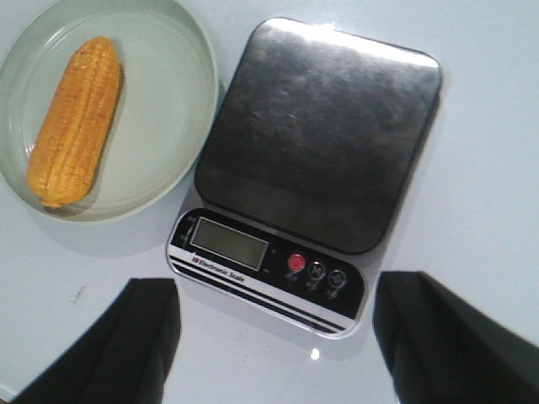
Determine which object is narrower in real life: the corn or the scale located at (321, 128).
The corn.
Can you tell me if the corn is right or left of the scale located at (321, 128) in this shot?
Left.
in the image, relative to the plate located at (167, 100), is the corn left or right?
Left.
